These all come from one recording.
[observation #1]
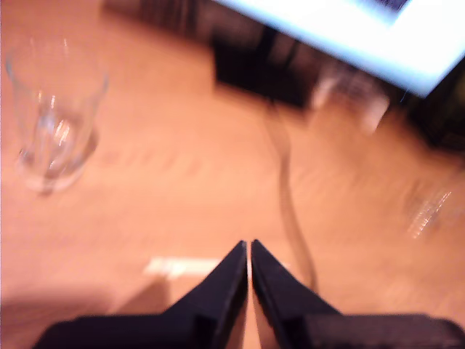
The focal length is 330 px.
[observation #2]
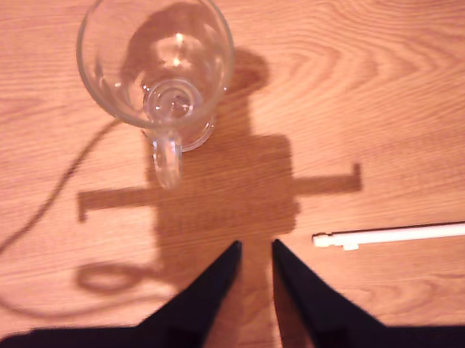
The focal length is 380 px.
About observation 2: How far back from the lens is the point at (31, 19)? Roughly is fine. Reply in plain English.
Seen from the camera, the point at (31, 19) lies at a depth of 26 cm.
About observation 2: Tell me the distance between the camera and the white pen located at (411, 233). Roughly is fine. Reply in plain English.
From where the picture was taken, the white pen located at (411, 233) is about 27 cm away.
